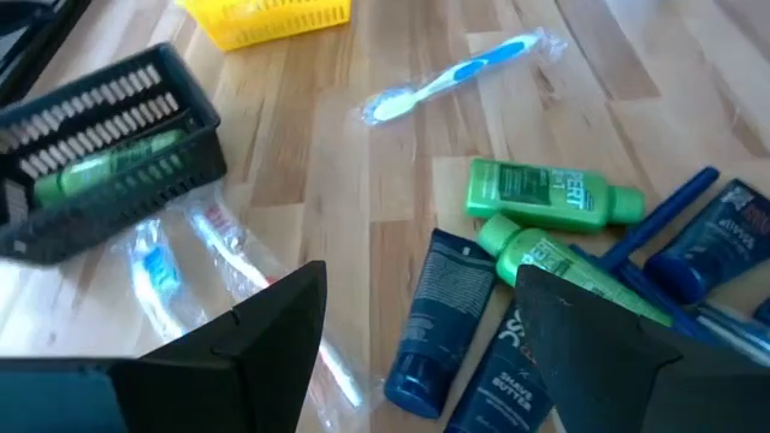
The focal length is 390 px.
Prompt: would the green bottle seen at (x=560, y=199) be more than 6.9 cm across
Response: no

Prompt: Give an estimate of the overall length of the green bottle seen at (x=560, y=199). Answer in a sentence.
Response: Tip to tip, the green bottle seen at (x=560, y=199) measures about 9.9 cm.

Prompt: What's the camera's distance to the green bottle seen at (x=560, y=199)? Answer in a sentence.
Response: From where the picture was taken, the green bottle seen at (x=560, y=199) is about 22.0 cm away.

